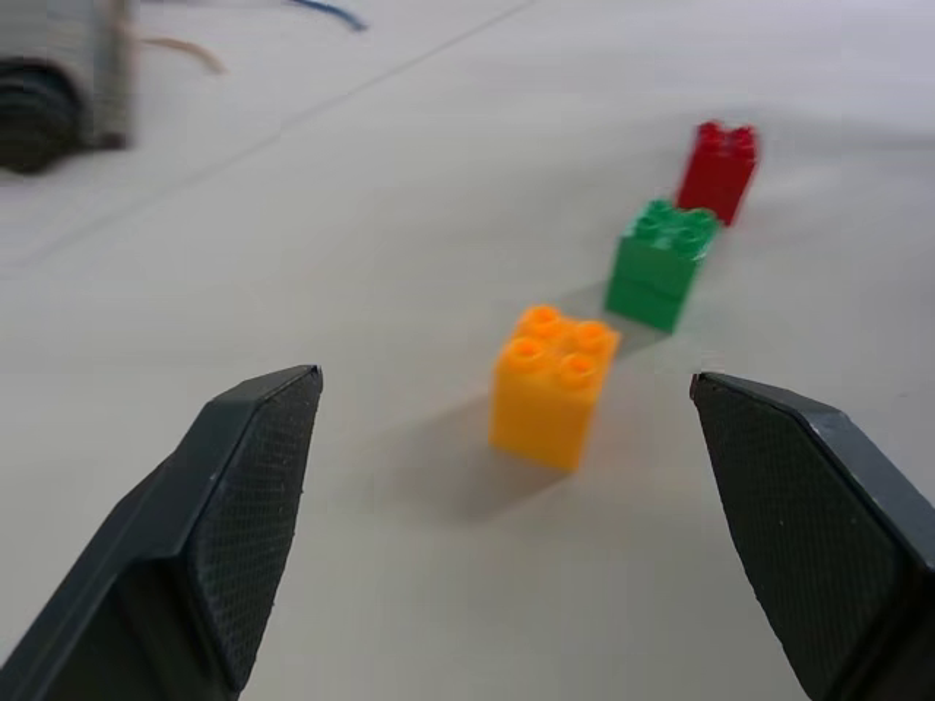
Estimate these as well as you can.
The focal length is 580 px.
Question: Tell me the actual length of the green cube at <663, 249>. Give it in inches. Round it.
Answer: It measures roughly 2 inches.

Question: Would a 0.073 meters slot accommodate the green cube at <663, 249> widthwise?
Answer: yes

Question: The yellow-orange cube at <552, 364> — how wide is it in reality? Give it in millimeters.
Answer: Best guess: 30 millimeters.

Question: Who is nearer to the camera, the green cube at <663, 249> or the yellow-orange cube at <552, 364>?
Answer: The yellow-orange cube is the nearer one.

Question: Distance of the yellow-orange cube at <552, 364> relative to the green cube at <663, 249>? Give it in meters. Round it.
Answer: Best guess: 0.08 meters.

